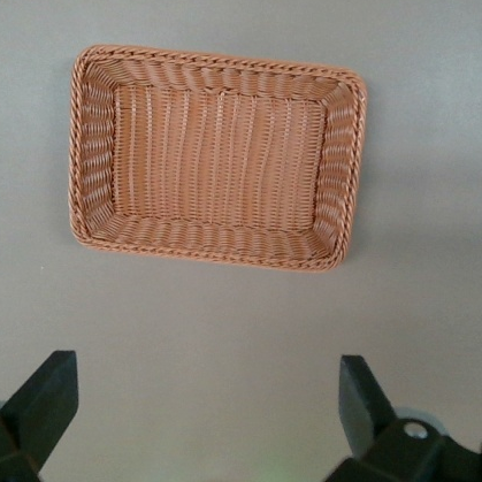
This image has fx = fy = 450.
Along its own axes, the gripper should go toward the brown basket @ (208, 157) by 3 cm to the left and 10 cm up.
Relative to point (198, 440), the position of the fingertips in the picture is higher.
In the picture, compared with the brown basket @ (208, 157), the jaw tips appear lower.
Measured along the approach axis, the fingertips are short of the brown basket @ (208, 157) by 43 cm.
